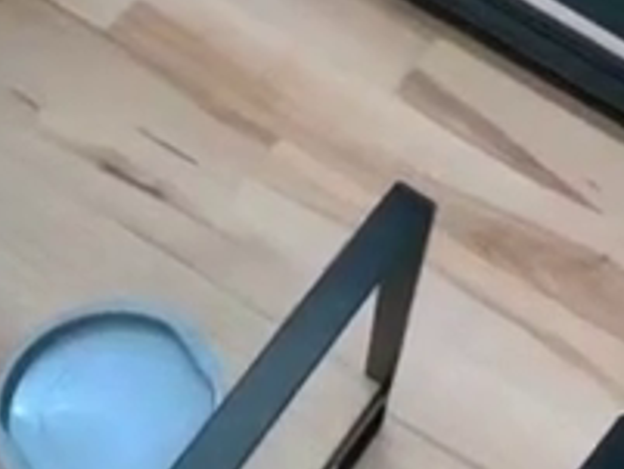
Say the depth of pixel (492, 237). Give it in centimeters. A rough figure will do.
43 cm
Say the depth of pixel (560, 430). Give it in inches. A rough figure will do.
15 in
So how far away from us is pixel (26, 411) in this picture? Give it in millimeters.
327 mm
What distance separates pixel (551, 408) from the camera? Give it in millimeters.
397 mm
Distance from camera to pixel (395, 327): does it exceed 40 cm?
no
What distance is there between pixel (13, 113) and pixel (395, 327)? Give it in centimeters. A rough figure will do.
21 cm
